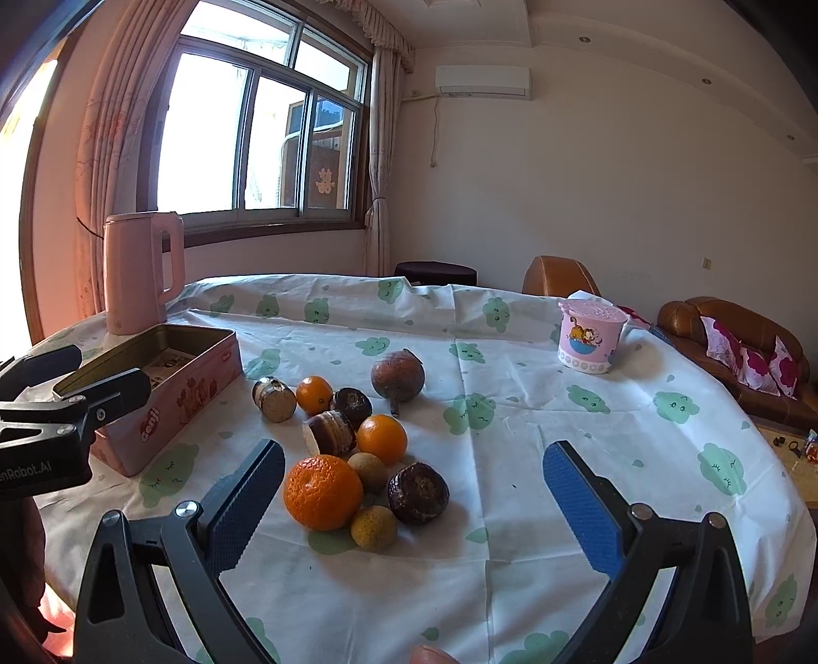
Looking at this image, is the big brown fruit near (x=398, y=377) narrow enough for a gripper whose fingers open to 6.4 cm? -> Yes
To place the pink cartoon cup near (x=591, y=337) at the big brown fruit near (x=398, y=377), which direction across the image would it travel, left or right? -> left
